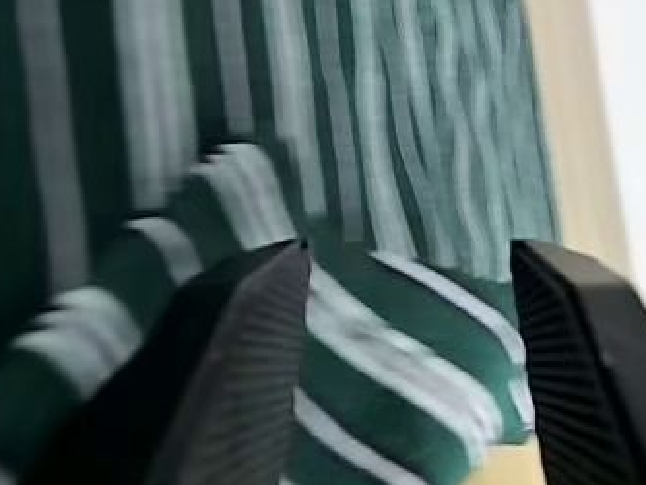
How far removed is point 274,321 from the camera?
8.2cm

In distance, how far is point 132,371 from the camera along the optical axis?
0.064 m

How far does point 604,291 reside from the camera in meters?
0.071

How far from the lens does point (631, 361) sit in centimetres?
6.2

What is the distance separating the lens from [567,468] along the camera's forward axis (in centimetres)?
7.1

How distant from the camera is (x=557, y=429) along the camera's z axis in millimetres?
74

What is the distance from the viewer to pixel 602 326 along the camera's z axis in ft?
0.218
